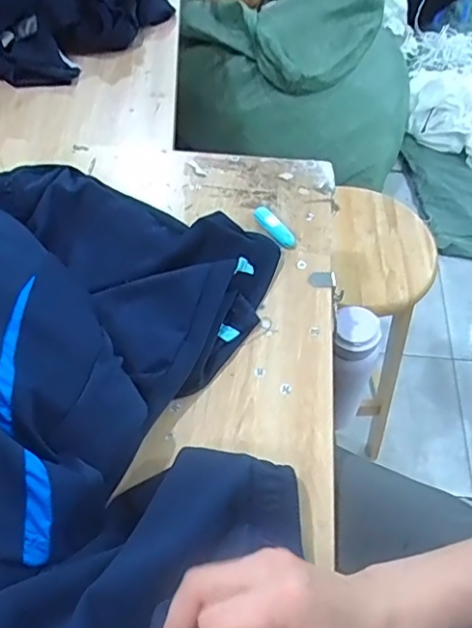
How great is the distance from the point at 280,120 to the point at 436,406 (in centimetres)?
87.2

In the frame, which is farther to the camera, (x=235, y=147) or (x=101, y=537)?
(x=235, y=147)

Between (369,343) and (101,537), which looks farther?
(369,343)

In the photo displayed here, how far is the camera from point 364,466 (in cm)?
53.5

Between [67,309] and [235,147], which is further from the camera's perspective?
[235,147]

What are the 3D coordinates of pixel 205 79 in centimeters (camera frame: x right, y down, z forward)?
(-7.9, -59.8, 149.2)

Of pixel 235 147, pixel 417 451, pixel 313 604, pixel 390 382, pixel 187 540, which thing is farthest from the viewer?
pixel 235 147

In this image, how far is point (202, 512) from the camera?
42.6 centimetres

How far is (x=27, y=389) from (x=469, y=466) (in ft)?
3.956

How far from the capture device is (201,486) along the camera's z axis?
1.444ft

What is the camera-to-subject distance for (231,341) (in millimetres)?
566

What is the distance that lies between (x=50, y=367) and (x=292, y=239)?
0.343 meters

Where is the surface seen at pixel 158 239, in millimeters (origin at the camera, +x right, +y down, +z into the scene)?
(-87, -83, 639)

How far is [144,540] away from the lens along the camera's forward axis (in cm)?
39.9

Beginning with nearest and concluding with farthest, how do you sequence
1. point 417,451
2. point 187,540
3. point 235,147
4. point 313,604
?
point 313,604, point 187,540, point 417,451, point 235,147

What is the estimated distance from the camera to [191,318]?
54.6 centimetres

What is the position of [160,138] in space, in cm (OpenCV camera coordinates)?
(-10.4, -24.2, 79.8)

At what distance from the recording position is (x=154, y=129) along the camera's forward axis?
2.761ft

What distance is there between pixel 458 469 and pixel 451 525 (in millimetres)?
943

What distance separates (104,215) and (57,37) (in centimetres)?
47.7

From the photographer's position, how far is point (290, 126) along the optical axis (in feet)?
5.211

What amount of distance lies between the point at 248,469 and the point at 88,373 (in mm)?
152

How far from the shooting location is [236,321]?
576 millimetres
